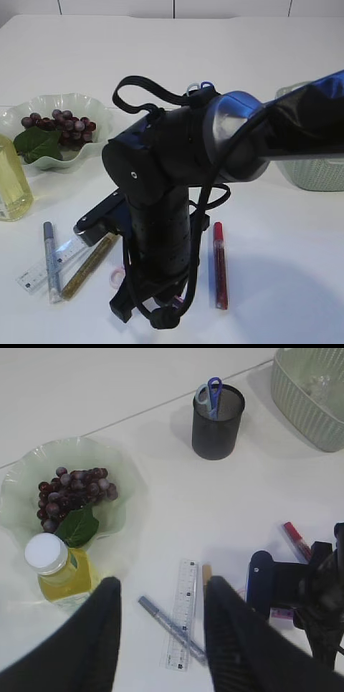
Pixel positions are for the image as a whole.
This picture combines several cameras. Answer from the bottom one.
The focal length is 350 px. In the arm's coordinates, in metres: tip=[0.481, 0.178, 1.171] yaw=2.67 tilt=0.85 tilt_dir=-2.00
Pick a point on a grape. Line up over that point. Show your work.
Grape: at (74, 485)
Spot straight below the gripper: (175, 670)
Gap right in the image ~ -0.148 m
Gap up in the image ~ 0.251 m
Image right, in the arm's axes = (cos(yaw), sin(yaw)) = (cos(2.67), sin(2.67)) = (-0.891, 0.454)
Image up, in the arm's axes = (-sin(yaw), cos(yaw)) = (-0.454, -0.891)
Move = gap right * image right + gap up * image up = -0.148 * (-0.891, 0.454) + 0.251 * (-0.454, -0.891) = (0.018, -0.291) m
Goal = tip + move = (0.481, 0.178) + (0.018, -0.291) = (0.499, -0.113) m
Length of the move = sqrt(0.018**2 + (-0.291)**2) = 0.292 m
Already lined up (within 0.02 m)? 0.292 >= 0.02, so no
